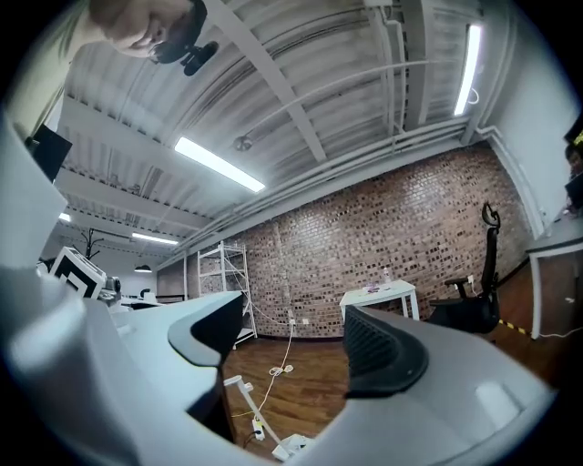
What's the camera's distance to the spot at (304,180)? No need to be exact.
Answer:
225 centimeters
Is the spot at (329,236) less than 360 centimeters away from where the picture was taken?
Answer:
Yes
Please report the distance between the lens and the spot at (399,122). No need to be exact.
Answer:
143 centimeters
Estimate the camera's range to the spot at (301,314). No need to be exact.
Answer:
204 centimeters
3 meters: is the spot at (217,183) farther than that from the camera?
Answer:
No
